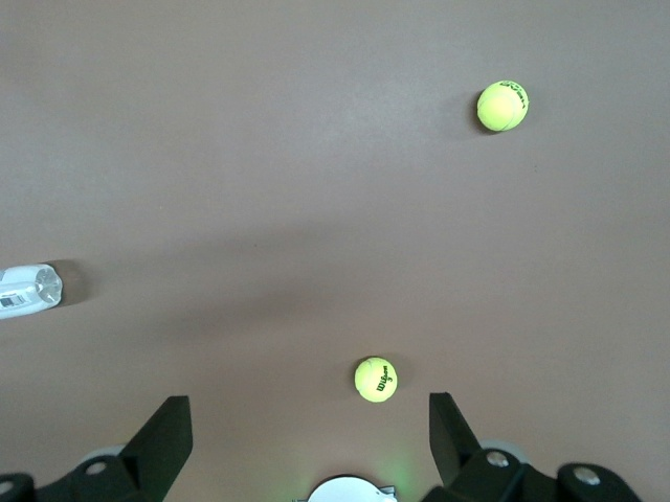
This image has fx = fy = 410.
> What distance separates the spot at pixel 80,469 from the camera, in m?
0.104
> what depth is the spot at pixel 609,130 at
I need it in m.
0.609
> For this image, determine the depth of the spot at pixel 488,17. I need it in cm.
57.0
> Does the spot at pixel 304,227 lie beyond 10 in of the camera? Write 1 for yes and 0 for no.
1
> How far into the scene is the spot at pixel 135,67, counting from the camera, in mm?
572
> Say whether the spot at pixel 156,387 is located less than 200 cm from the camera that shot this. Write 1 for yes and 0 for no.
1
